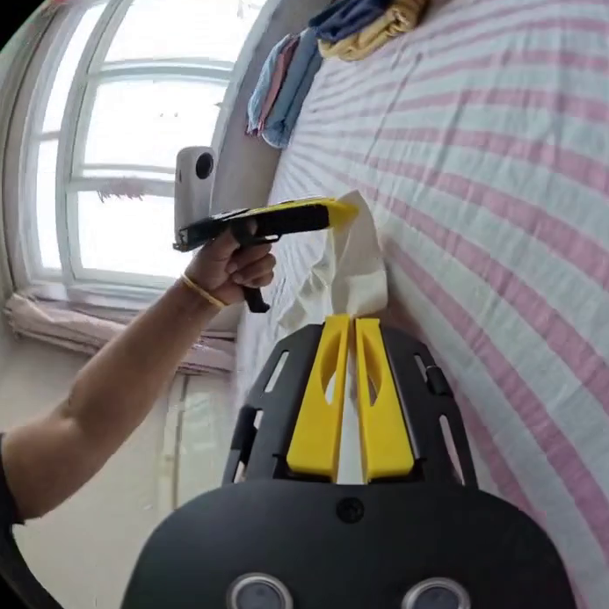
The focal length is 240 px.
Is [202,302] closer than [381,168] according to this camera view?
No

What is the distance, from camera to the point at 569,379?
6.1cm

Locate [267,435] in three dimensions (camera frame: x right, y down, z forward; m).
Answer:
(-0.012, 0.038, 0.066)

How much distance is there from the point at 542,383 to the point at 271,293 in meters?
0.770

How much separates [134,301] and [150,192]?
0.863m

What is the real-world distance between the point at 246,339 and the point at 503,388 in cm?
149.9

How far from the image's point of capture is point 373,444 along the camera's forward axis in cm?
5.9

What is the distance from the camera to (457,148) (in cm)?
13.2

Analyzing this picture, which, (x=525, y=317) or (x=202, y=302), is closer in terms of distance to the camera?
(x=525, y=317)

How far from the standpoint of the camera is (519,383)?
8.5 centimetres

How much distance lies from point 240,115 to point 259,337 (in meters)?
1.356

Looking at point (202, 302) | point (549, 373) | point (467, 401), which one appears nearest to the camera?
point (549, 373)

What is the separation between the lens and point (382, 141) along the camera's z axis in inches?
9.45

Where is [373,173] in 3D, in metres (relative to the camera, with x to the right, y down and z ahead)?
(0.076, -0.155, 0.258)

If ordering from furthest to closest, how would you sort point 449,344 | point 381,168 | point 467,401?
point 381,168 > point 449,344 > point 467,401

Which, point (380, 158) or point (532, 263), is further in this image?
point (380, 158)

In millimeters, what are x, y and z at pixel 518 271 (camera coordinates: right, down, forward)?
(106, -19, 92)

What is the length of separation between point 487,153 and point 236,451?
19.6 cm

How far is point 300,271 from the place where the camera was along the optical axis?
50.6 cm

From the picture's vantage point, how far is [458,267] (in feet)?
0.439

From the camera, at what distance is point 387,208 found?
0.731ft

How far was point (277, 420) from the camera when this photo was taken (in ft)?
0.229

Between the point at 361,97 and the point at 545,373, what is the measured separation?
1.461ft
